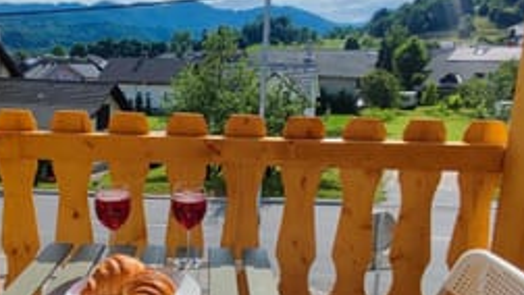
Please tell me the depth of the croissant seen at (111, 277) as seen from the camera. Use metres.
Answer: 1.00
From where this photo was taken, how far away is the surface at (487, 204)? Use metres.
Answer: 1.21
Depth of the glass of red wine seen at (190, 215) from the viewer? Use metres.
Answer: 1.10
What distance separates the surface at (477, 142) from the camera? Use metres.
Answer: 1.20
